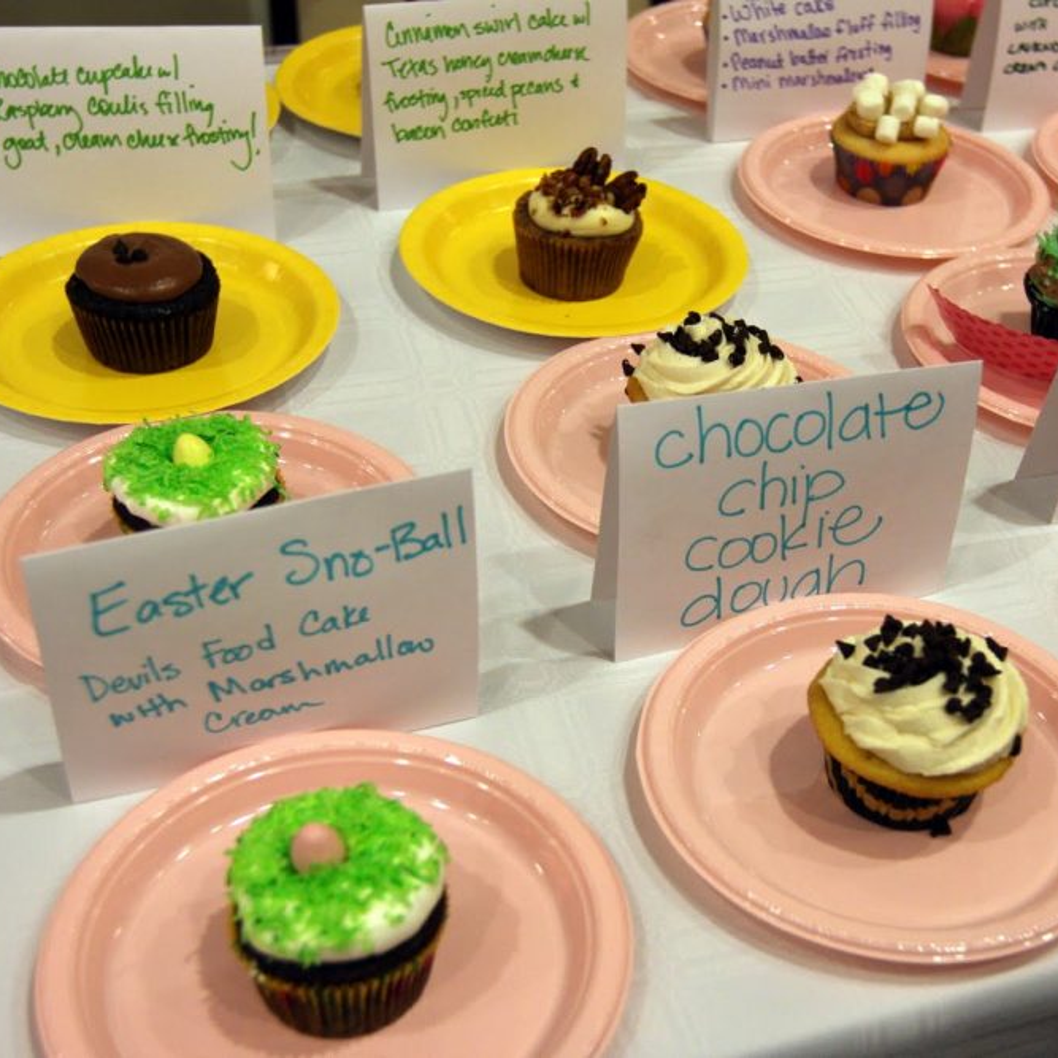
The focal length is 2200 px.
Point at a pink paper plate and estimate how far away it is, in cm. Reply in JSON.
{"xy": [852, 862], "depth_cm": 75.2}
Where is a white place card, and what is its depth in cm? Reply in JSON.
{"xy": [260, 630], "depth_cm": 73.0}
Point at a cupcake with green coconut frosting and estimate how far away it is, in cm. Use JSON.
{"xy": [337, 908], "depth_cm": 66.4}
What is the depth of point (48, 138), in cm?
95.8
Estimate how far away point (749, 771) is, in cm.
78.2
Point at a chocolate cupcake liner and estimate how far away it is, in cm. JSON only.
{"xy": [345, 990], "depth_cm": 66.6}
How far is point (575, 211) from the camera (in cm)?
96.5
